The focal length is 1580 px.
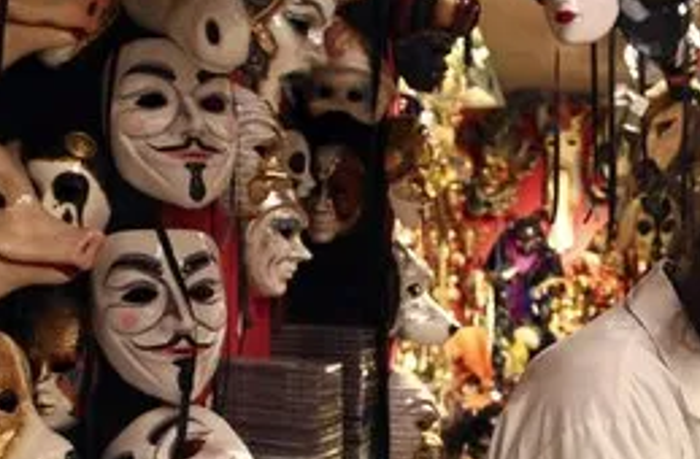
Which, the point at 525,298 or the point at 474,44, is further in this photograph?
the point at 525,298

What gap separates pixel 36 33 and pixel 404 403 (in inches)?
88.7

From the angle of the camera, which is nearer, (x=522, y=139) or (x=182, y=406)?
(x=182, y=406)

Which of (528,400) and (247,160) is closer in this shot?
(528,400)

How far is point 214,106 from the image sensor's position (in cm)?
264

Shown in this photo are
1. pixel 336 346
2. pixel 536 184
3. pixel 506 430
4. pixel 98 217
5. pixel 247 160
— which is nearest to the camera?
pixel 506 430

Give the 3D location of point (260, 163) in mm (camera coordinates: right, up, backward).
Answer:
(-172, 128, -3114)

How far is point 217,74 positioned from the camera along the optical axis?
265 cm

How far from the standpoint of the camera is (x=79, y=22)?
2330mm

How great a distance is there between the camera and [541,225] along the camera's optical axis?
8.02 metres

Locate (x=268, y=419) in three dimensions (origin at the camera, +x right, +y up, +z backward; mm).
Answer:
(-166, -393, -3277)

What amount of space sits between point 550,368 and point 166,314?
1190 millimetres

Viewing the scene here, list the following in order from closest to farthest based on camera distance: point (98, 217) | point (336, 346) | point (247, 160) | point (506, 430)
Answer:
point (506, 430), point (98, 217), point (247, 160), point (336, 346)

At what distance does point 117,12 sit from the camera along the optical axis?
2.56 meters

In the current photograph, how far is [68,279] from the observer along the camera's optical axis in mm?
2329

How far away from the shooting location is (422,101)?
5.05 metres

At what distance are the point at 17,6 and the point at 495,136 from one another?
4.75 m

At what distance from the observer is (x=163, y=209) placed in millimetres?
2972

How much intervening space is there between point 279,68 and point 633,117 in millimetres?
3130

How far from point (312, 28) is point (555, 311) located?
15.6 feet

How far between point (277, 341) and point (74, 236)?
5.97ft

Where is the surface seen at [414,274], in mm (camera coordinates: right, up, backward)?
(181, -124, -4417)

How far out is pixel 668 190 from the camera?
5092 millimetres
